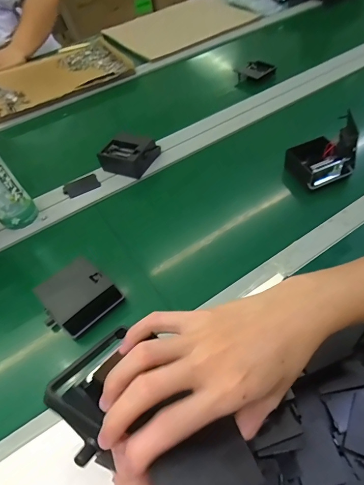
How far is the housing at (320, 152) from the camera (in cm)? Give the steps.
Edge pixels: (285, 169), (355, 123)
True size: about 15.7 cm
Size in pixels = sqrt((355 - 285)^2 + (169 - 123)^2) = 84 px
Focal length: about 330 px
Depth = focal length * true size / size in pixels = 330 * 15.7 / 84 = 61.7 cm
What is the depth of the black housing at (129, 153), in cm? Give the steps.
Edge pixels: (102, 149), (153, 161)
True size: about 10.4 cm
Size in pixels = sqrt((153 - 102)^2 + (161 - 149)^2) = 52 px
Depth = focal length * true size / size in pixels = 330 * 10.4 / 52 = 66.0 cm
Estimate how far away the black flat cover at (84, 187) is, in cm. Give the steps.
Edge pixels: (63, 193), (98, 179)
True size: about 7.2 cm
Size in pixels = sqrt((98 - 63)^2 + (193 - 179)^2) = 38 px
Depth = focal length * true size / size in pixels = 330 * 7.2 / 38 = 62.5 cm
